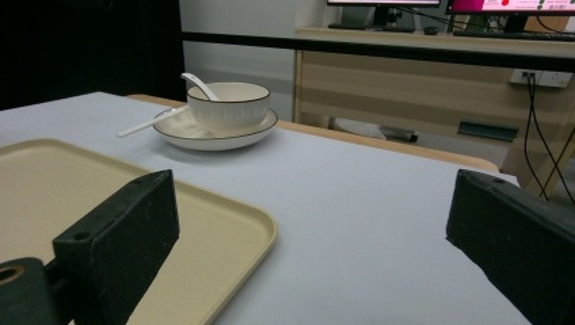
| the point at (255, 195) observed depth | 12.1 inches |
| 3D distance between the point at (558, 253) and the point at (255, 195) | 10.4 inches |
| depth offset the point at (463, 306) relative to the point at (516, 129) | -39.5 inches |
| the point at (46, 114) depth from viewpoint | 20.5 inches |
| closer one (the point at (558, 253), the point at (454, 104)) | The point at (558, 253) |
